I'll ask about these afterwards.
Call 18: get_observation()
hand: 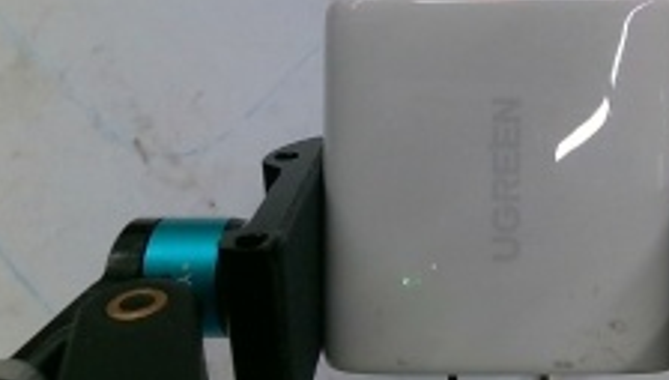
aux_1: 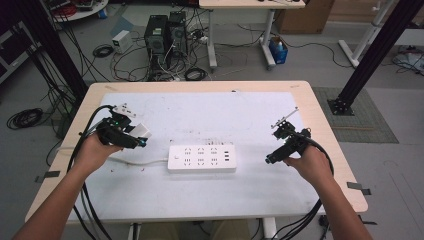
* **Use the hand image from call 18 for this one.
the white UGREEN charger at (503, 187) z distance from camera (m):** 0.088
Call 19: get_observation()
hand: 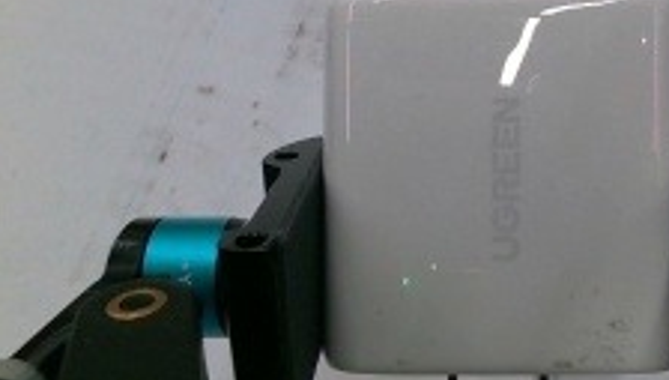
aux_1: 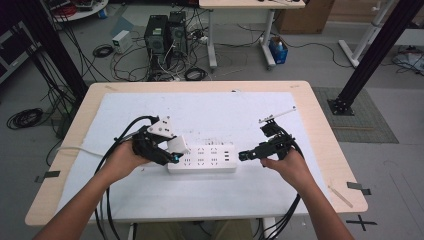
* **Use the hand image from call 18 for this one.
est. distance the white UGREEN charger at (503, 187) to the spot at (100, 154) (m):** 0.185
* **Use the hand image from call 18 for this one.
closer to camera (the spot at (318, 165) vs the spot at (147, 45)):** spot at (318, 165)
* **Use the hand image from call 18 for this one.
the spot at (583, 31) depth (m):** 0.086
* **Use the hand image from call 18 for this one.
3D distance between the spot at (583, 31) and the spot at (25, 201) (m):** 0.210
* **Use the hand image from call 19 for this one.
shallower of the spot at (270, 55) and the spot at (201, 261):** spot at (201, 261)
